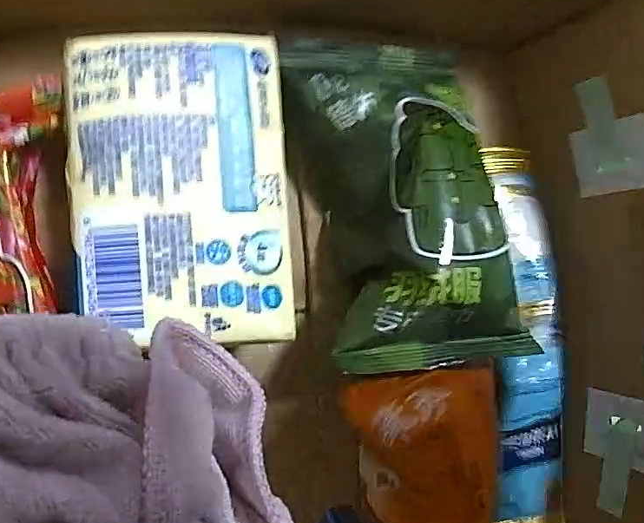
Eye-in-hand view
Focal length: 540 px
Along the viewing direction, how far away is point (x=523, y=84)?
Somewhere near 22.5 cm.
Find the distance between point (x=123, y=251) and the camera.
Depth: 14.3 cm.
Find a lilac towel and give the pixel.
(x=111, y=481)
